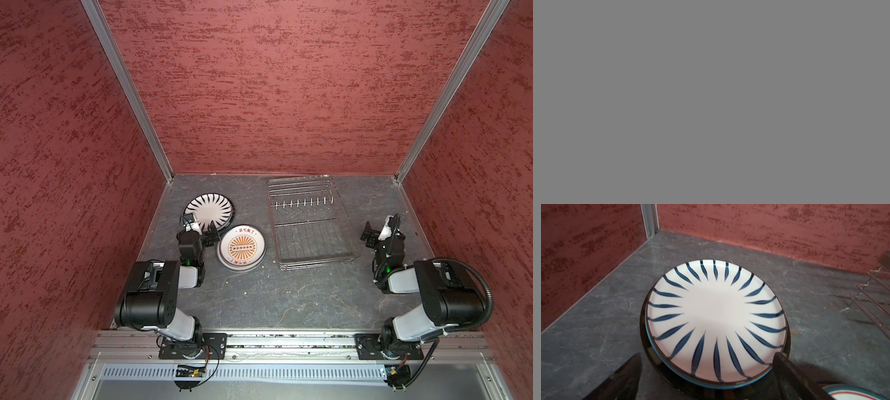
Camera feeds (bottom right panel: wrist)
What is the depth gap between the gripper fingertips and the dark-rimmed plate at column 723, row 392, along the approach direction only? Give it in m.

Approximately 0.014 m.

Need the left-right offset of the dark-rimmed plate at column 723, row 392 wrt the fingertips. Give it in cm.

1.8 cm right.

